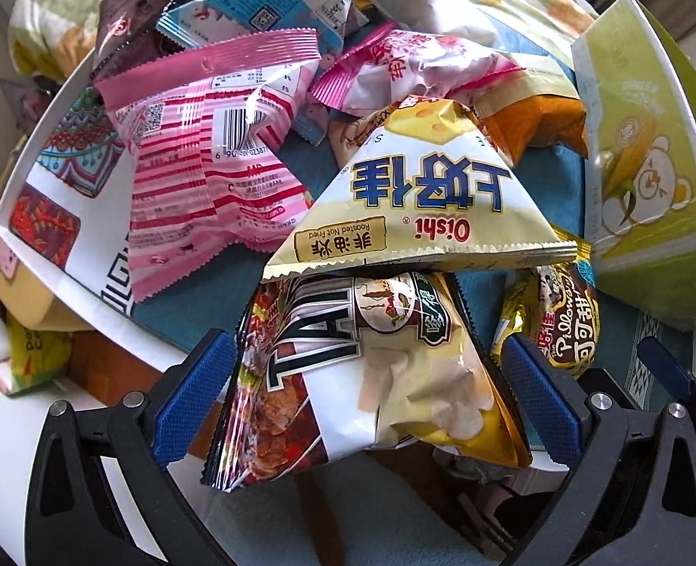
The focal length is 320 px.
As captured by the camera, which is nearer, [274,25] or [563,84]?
[274,25]

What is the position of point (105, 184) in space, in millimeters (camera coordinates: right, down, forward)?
(-165, -59, 161)

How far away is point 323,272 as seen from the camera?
0.112 meters

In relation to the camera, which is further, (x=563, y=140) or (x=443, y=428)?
(x=563, y=140)

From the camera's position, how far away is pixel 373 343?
0.103m

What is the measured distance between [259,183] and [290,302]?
2.03 inches

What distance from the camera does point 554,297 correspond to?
14.6 centimetres

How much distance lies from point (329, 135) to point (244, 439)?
17.5cm

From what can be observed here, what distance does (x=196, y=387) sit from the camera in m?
0.087

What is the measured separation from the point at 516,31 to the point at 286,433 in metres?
0.422

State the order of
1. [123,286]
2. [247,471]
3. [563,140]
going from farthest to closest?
1. [563,140]
2. [123,286]
3. [247,471]

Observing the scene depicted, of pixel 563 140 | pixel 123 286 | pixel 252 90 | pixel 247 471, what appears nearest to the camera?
pixel 247 471

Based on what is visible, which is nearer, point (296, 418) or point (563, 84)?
point (296, 418)

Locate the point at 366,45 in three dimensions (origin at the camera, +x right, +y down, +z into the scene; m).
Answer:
(0.010, -0.153, 0.165)

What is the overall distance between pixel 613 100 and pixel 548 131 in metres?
0.100

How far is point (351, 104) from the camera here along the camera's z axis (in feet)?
0.540

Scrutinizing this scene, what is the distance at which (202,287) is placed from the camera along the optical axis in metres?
0.167

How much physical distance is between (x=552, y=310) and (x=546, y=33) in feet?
2.674

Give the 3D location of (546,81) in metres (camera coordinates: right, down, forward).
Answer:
(0.142, -0.141, 0.161)

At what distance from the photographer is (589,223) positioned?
0.673 feet

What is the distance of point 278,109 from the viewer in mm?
126

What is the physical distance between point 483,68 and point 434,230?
0.452 ft

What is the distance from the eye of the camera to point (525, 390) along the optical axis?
0.090 meters
